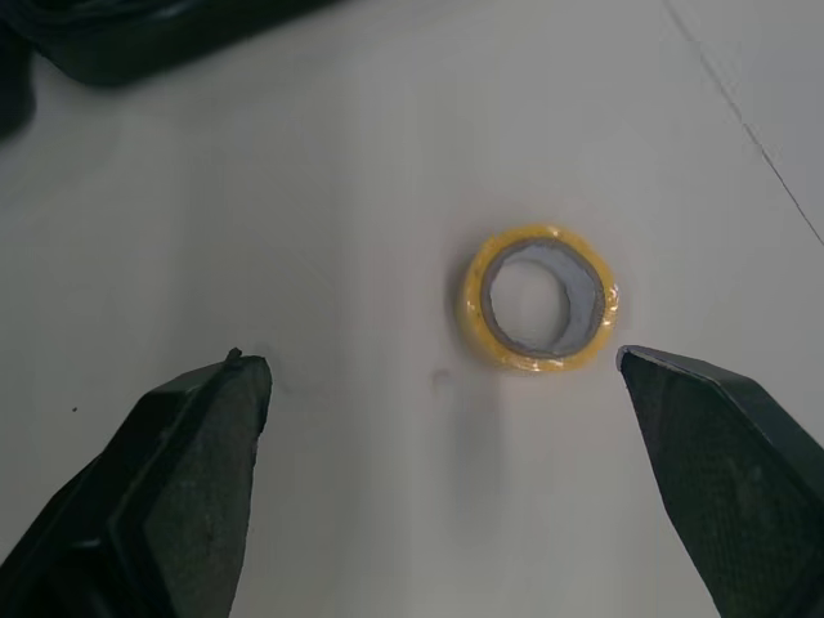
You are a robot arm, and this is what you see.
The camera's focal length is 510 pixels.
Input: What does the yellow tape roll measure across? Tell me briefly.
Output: The span of the yellow tape roll from edge to edge is 4.6 centimetres.
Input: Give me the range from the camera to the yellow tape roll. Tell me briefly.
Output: The yellow tape roll appears at a camera distance of 14.9 centimetres.
